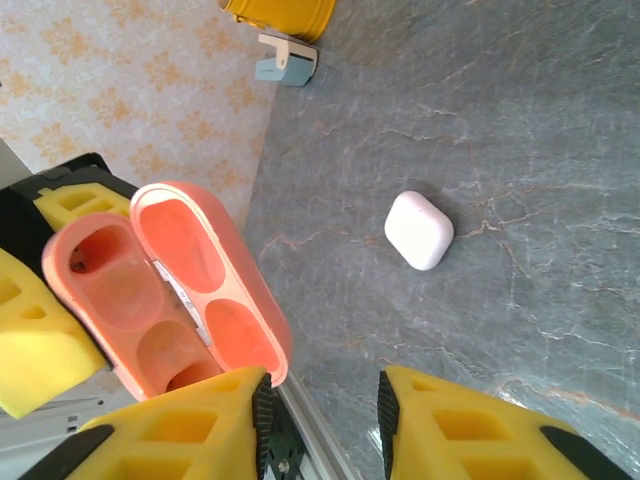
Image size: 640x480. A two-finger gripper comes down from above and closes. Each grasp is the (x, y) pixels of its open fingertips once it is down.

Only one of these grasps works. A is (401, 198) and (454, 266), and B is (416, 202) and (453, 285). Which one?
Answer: A

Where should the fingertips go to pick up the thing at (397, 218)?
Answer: [[404, 265], [446, 193]]

